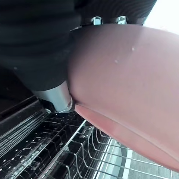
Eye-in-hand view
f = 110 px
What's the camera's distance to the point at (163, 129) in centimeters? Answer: 6.9 centimetres
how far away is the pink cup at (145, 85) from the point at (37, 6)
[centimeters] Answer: 6.1 centimetres
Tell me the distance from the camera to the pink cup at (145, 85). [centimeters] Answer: 6.5 centimetres
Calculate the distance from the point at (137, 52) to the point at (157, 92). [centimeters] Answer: 2.6 centimetres
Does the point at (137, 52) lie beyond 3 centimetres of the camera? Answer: Yes
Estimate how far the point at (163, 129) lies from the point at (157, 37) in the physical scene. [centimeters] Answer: 5.5 centimetres
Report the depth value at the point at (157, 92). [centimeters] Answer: 6.4 centimetres
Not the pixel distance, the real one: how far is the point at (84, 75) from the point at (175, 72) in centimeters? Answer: 5.3 centimetres
